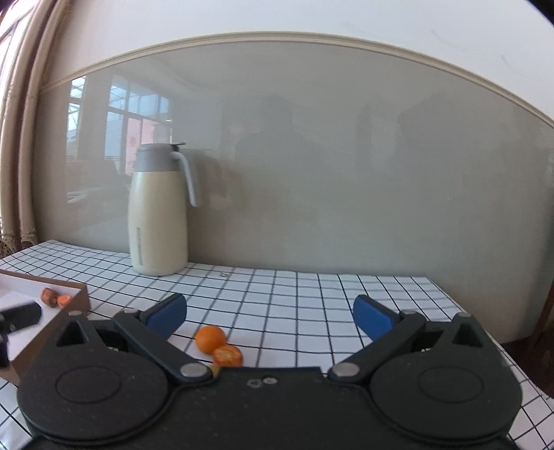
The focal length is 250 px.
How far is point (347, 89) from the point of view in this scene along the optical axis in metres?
0.502

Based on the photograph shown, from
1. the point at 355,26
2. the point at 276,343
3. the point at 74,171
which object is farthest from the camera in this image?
the point at 74,171

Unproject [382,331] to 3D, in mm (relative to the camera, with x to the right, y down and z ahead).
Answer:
(49, 42, 101)

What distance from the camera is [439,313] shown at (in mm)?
395

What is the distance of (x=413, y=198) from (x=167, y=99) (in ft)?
2.112

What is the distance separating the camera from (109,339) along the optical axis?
75mm

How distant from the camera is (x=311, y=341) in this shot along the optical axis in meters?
0.339

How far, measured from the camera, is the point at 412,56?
1.512 feet

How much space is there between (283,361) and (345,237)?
354mm

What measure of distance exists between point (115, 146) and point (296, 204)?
0.505 m

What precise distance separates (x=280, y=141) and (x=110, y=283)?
0.470 metres

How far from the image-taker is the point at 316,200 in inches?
22.21

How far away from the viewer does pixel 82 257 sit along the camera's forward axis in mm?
545

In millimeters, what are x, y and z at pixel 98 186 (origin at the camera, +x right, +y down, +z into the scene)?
(-490, -140, 604)

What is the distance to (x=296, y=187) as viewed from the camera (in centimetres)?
56.2

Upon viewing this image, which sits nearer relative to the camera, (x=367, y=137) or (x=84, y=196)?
(x=367, y=137)

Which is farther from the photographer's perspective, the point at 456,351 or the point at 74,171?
the point at 74,171

